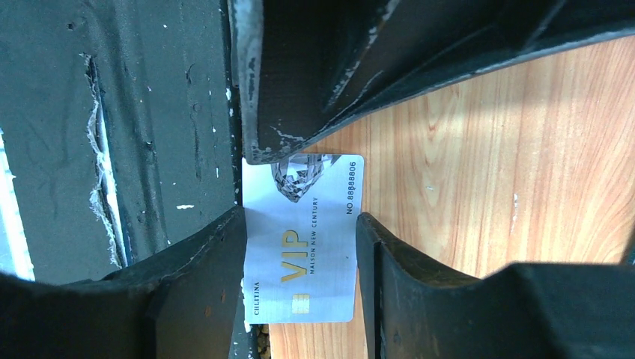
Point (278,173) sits 5.6 in from the camera.
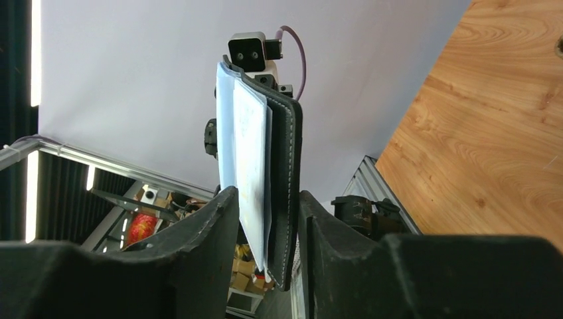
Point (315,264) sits 2.7 in from the camera.
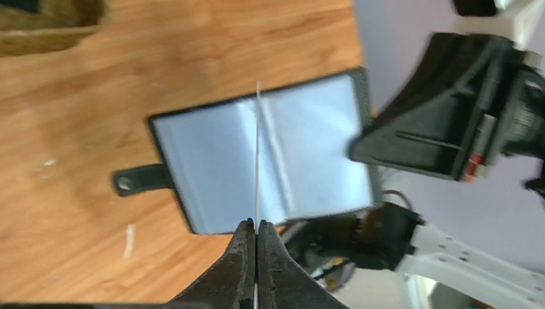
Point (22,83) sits 12.9 in from the camera.
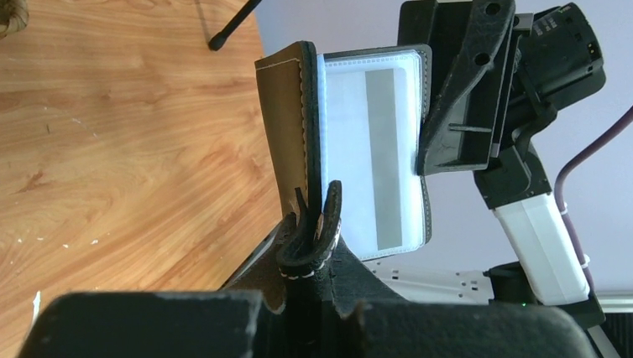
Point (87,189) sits 12.6 in from the camera.
